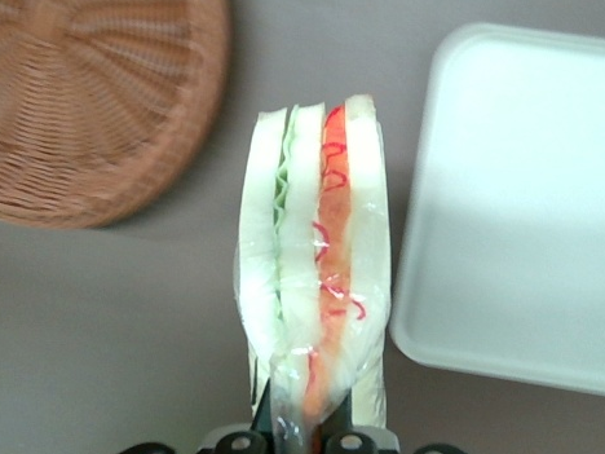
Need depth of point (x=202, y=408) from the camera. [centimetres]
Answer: 47.9
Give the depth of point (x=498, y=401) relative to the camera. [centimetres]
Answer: 42.0
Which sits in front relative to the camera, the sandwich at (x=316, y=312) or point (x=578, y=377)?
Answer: sandwich at (x=316, y=312)
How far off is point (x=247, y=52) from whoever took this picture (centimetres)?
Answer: 38.3
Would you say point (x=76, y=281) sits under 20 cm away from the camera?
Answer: no
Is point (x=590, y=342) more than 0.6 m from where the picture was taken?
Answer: no
